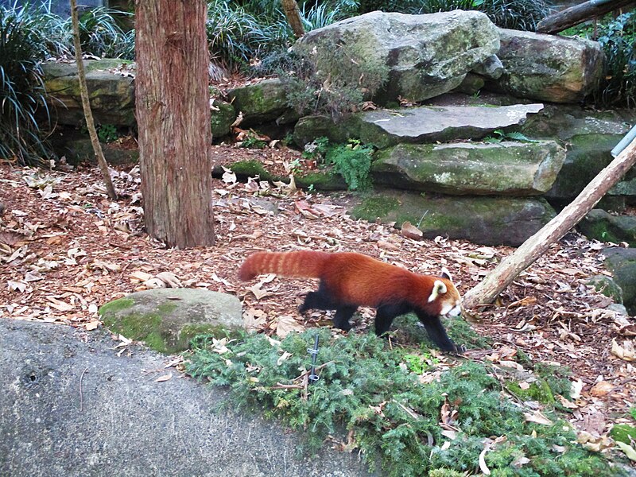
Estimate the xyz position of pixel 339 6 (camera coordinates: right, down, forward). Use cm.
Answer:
(40, -442, 1177)

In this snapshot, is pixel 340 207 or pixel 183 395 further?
pixel 340 207

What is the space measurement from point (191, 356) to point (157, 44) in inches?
110

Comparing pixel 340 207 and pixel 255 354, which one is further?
pixel 340 207

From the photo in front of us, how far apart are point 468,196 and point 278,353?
13.7 feet

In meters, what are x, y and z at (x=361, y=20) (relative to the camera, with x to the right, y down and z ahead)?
(0.59, -2.99, 8.45)

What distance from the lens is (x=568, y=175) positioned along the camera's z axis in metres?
8.10

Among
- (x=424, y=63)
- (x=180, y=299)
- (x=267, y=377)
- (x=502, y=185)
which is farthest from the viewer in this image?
(x=424, y=63)

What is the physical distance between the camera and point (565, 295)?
19.4 feet

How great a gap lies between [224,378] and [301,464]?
2.18ft

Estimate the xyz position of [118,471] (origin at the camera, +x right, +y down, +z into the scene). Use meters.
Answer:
(-1.11, 1.30, 3.43)

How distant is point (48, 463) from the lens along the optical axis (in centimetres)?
345

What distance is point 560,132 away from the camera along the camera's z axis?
349 inches

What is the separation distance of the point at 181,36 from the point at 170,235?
1.74 meters

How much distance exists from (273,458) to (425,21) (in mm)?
7090

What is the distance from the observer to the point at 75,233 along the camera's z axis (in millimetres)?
5637

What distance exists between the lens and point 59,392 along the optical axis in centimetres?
362

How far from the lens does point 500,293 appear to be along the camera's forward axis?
5559mm

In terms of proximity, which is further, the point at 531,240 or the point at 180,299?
the point at 531,240

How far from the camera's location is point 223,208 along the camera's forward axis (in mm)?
6777

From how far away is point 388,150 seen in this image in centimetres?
739

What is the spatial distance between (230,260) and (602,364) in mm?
3125

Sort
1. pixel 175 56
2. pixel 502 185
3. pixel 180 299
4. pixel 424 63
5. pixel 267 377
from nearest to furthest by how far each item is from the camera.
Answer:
pixel 267 377, pixel 180 299, pixel 175 56, pixel 502 185, pixel 424 63
